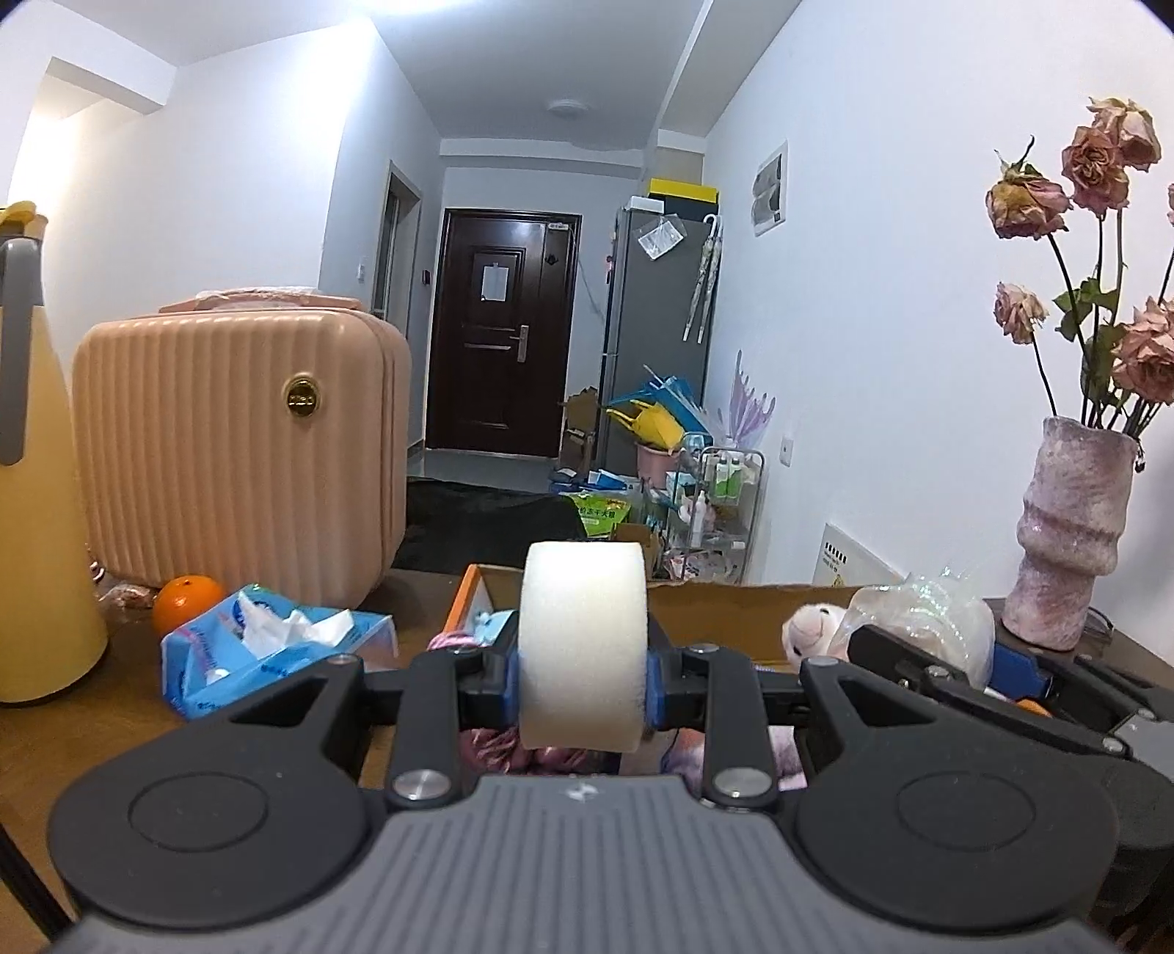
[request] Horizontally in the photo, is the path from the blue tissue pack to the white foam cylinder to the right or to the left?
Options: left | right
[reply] right
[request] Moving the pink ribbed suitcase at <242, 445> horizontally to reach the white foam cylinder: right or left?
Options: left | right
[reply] right
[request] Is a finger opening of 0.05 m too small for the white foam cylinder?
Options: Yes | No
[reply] No
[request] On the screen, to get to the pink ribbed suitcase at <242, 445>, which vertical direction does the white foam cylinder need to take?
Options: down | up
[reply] up
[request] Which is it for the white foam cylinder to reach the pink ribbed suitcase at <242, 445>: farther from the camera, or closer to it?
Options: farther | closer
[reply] farther
